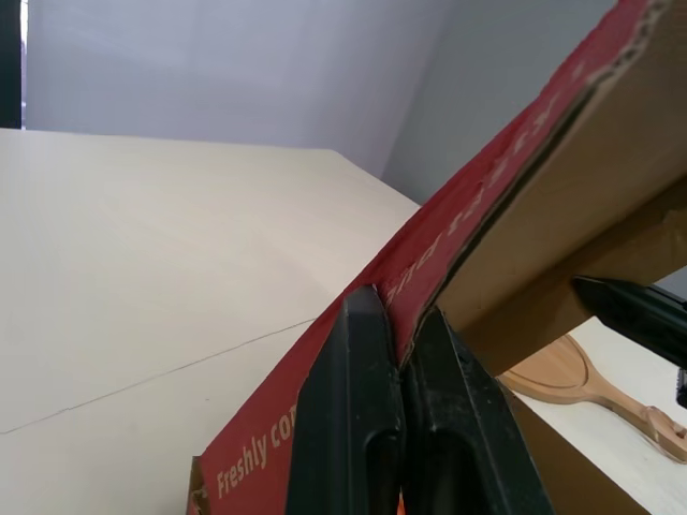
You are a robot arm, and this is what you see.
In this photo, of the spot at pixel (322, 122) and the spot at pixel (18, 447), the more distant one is the spot at pixel (322, 122).
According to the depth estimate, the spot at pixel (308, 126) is 839 mm from the camera.
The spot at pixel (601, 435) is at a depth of 388 mm.
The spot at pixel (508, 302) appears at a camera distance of 239 mm.
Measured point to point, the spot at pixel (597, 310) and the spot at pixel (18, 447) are 295 mm apart.
